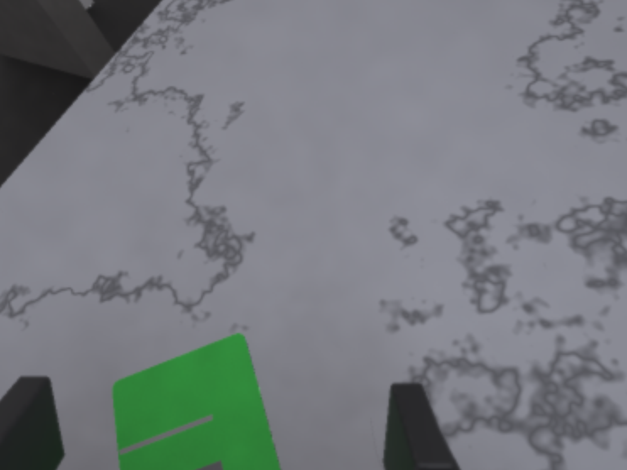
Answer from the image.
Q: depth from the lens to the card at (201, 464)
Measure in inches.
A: I'd say 6.2 inches.
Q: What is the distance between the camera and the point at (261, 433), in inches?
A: It's roughly 6.3 inches from the lens.
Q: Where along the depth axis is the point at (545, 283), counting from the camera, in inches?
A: It's 6.6 inches away.
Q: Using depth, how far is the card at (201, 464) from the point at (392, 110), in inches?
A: My estimate is 6.3 inches.
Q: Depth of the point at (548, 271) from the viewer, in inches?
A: Depth: 6.6 inches.
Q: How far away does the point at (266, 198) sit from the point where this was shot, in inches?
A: About 8.2 inches from the camera.
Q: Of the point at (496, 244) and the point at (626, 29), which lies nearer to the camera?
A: The point at (496, 244) is nearer.
